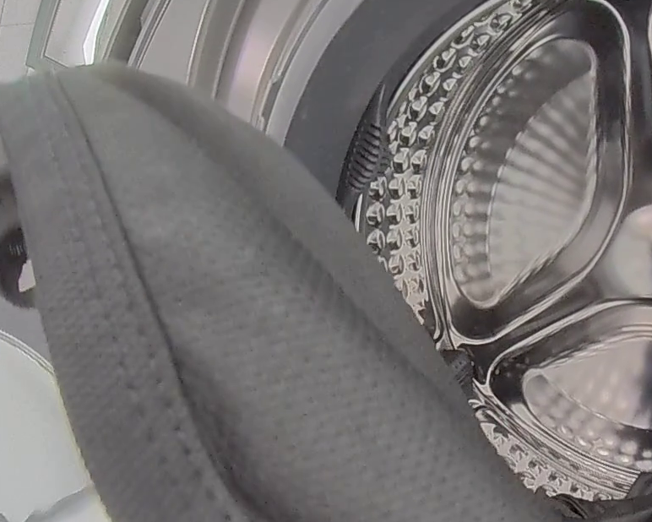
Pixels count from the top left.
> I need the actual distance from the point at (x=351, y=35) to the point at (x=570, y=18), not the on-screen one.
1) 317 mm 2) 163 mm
1) 317 mm
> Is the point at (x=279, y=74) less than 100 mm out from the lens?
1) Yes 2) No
2) No
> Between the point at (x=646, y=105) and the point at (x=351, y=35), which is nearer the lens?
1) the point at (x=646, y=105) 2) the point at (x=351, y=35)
2) the point at (x=351, y=35)
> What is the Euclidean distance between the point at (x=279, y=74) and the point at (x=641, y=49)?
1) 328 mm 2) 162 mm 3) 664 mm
1) 328 mm
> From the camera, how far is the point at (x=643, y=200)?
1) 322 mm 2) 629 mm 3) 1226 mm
1) 322 mm
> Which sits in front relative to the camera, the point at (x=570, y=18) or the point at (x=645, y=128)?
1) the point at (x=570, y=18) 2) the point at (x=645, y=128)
2) the point at (x=645, y=128)
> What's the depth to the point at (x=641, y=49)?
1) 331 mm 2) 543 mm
1) 331 mm
